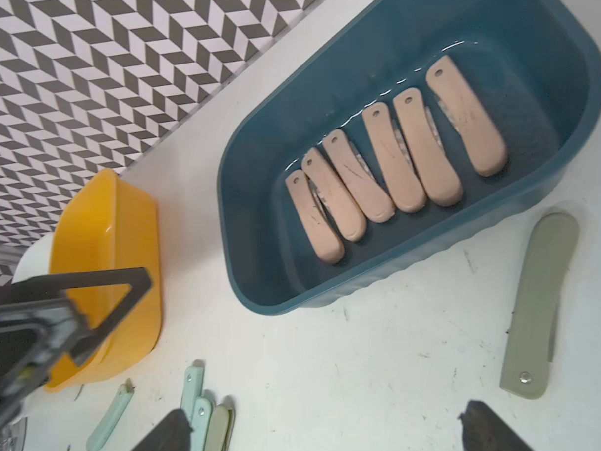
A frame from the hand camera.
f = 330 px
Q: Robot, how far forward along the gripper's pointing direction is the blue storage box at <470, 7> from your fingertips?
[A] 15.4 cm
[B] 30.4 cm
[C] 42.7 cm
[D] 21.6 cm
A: D
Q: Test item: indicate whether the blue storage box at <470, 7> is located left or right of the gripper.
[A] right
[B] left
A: A
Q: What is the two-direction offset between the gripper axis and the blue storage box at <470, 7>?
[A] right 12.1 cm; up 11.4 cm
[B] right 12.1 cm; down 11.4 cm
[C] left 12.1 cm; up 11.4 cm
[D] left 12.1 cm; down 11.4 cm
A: A
